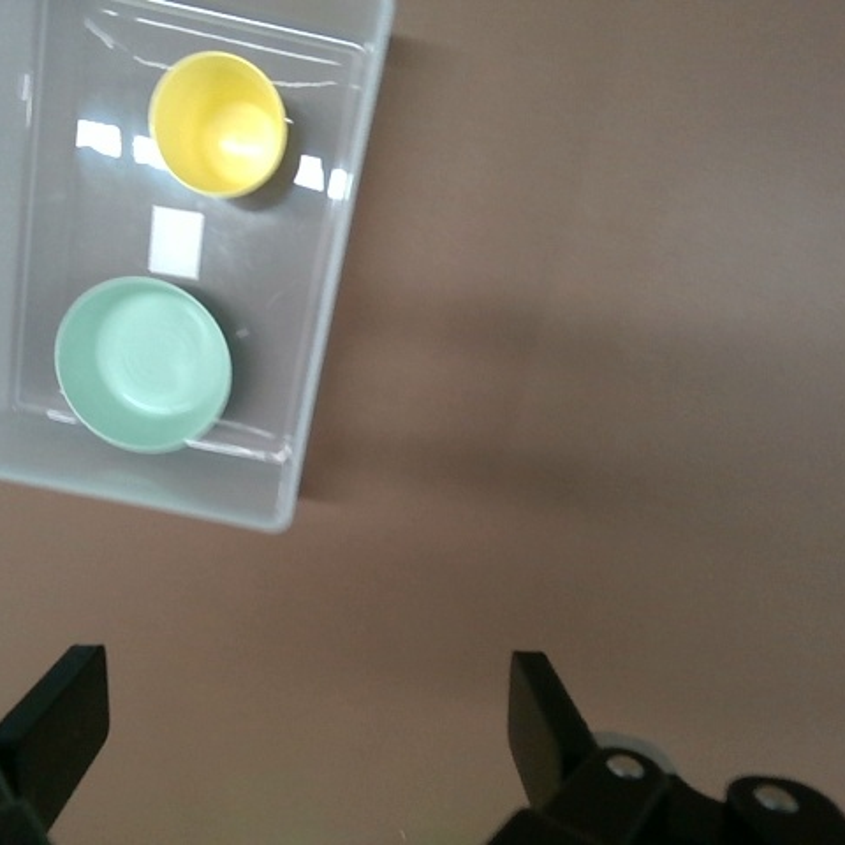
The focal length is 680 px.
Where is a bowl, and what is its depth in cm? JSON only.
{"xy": [143, 361], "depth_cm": 50.5}
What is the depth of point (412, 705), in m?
0.59
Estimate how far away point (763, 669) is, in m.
0.58
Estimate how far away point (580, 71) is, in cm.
45.3
